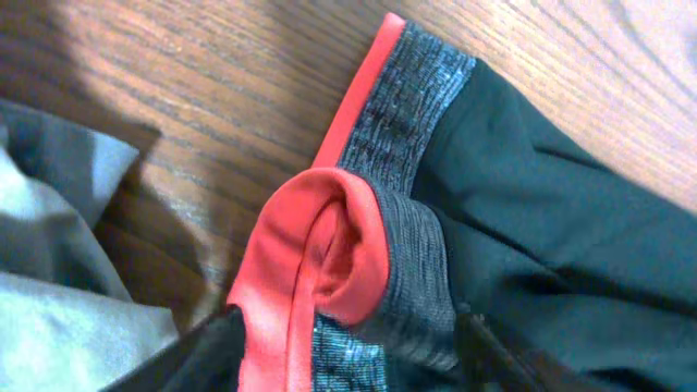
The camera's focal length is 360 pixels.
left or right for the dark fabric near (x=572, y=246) right
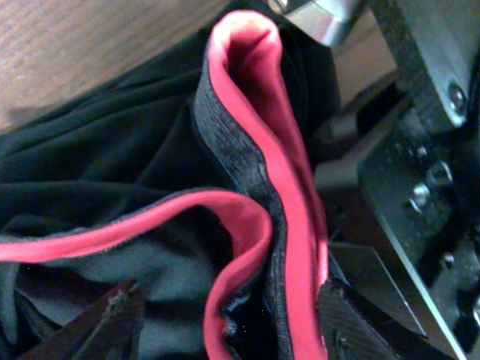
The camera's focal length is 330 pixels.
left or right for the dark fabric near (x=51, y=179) left
